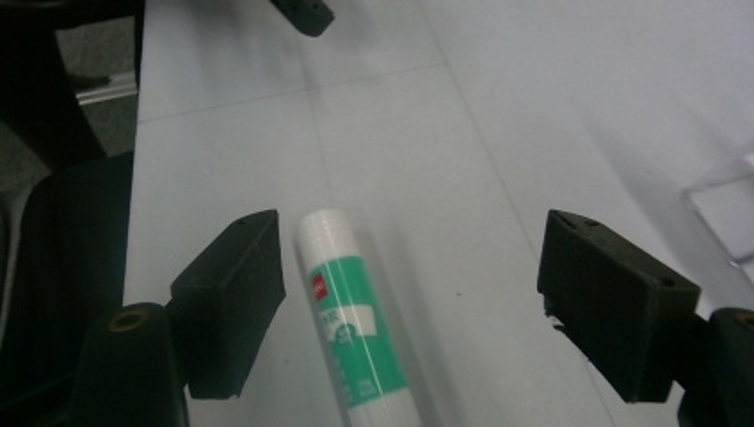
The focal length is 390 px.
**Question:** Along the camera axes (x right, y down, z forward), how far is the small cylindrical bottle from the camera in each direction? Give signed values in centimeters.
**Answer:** (0.2, 6.8, 13.8)

